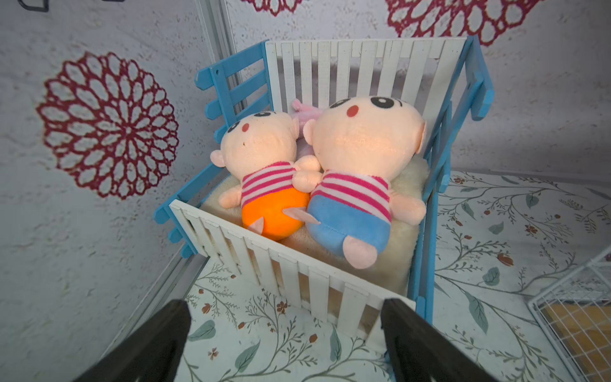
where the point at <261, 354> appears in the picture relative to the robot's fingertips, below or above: below
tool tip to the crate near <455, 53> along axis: 9.1 in
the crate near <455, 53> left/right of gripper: right
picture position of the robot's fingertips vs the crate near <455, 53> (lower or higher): lower
